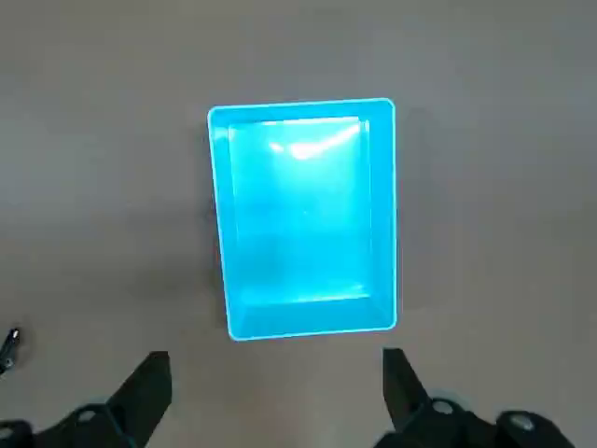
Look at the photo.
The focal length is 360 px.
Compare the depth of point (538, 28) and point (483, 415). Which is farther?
Point (483, 415)
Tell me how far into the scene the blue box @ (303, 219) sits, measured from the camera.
58 centimetres
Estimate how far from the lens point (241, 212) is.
58 centimetres
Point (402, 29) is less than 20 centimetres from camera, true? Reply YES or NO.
NO
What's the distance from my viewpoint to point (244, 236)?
58 centimetres
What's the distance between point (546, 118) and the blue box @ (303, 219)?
42 centimetres
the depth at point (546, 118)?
57 centimetres
